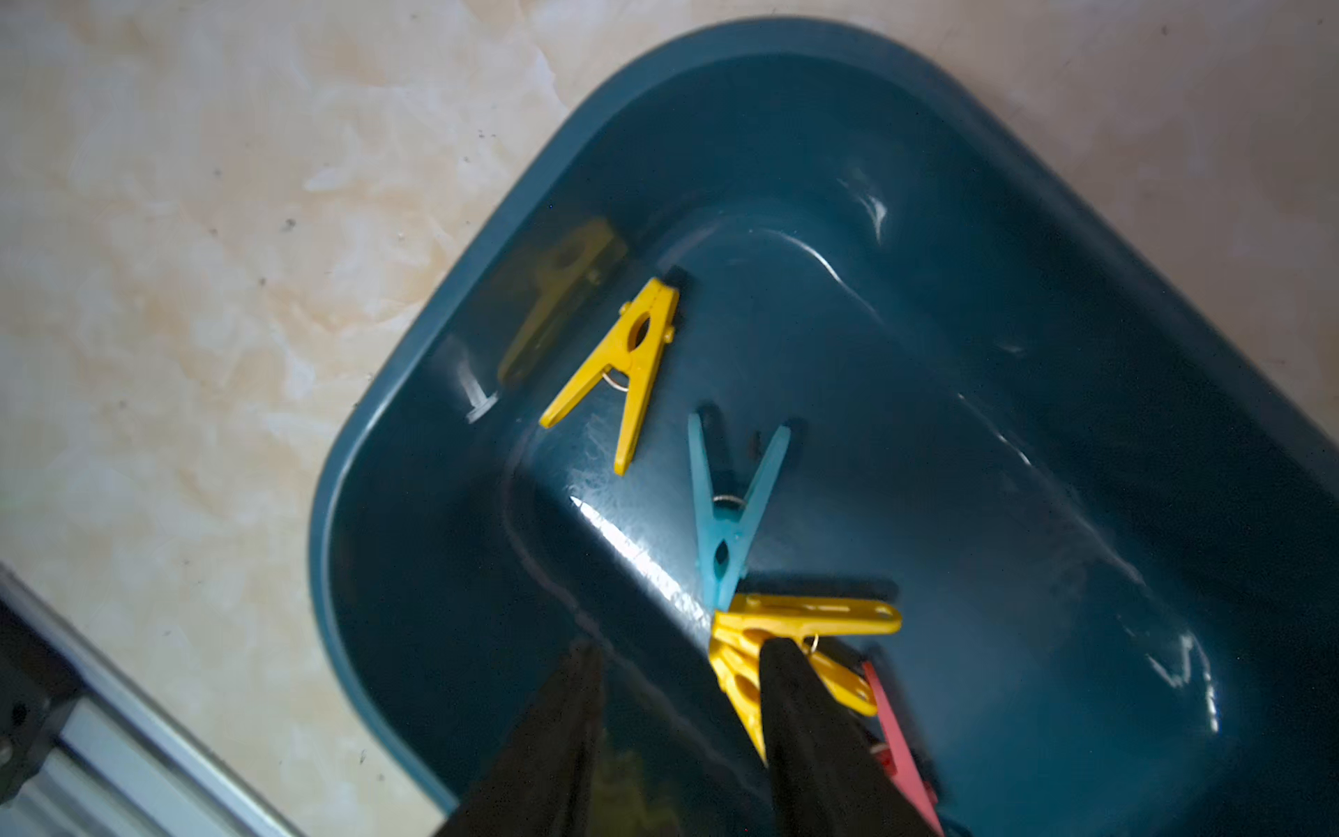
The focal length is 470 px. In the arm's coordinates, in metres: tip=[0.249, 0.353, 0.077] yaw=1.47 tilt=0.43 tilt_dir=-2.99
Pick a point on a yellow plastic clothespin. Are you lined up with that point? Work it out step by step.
Yellow plastic clothespin: pixel (760, 617)
Spot straight below the gripper: (694, 573)
Gap right in the picture ≈ 0.020 m
Gap up in the picture ≈ -0.011 m
Picture right, in the arm's axes = (cos(yaw), sin(yaw)) = (cos(1.47), sin(1.47)) = (0.101, 0.995)
Picture up, in the arm's axes = (-sin(yaw), cos(yaw)) = (-0.995, 0.101)
Move = gap right × picture right + gap up × picture up = 0.020 × (0.101, 0.995) + (-0.011) × (-0.995, 0.101) = (0.013, 0.019) m
Goal = tip + move = (0.249, 0.353) + (0.013, 0.019) = (0.262, 0.372) m
Distance to move = √(0.013² + 0.019²) = 0.023 m
Lined up (within 0.02 m)? 0.023 ≥ 0.02, so no
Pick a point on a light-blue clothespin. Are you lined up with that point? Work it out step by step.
Light-blue clothespin: pixel (727, 527)
Spot straight below the gripper: (694, 573)
Gap right in the picture ≈ 0.011 m
Gap up in the picture ≈ 0.015 m
Picture right, in the arm's axes = (cos(yaw), sin(yaw)) = (cos(1.47), sin(1.47)) = (0.101, 0.995)
Picture up, in the arm's axes = (-sin(yaw), cos(yaw)) = (-0.995, 0.101)
Move = gap right × picture right + gap up × picture up = 0.011 × (0.101, 0.995) + 0.015 × (-0.995, 0.101) = (-0.014, 0.012) m
Goal = tip + move = (0.249, 0.353) + (-0.014, 0.012) = (0.235, 0.365) m
Distance to move = √((-0.014)² + 0.012²) = 0.018 m
Lined up (within 0.02 m)? 0.018 < 0.02, so yes
